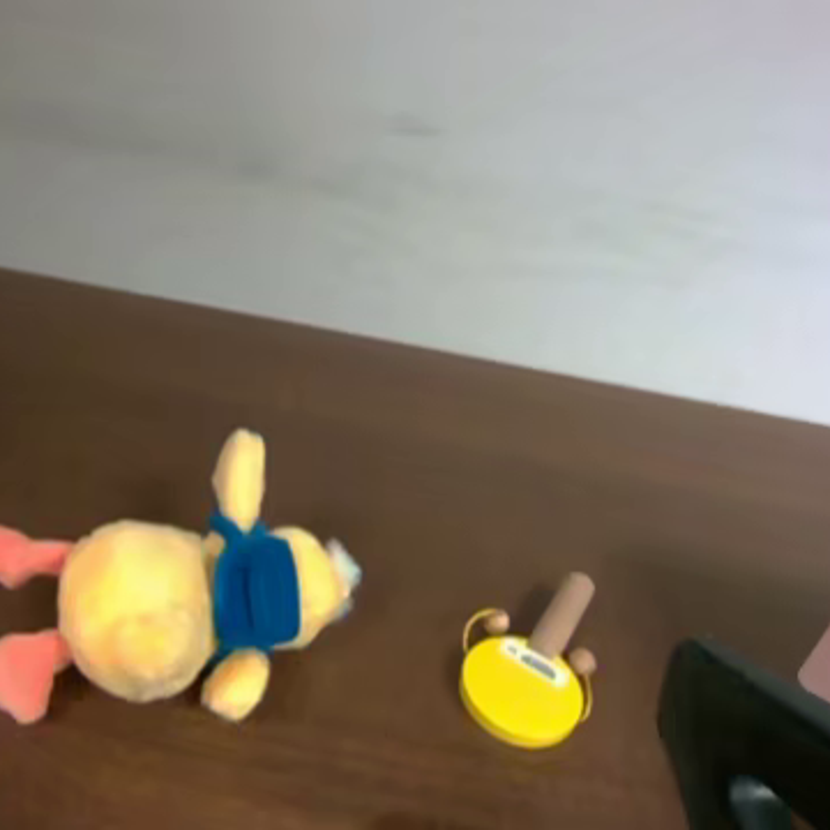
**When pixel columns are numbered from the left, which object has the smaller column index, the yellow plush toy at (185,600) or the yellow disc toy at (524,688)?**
The yellow plush toy

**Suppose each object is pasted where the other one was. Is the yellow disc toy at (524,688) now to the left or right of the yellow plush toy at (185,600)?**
Left

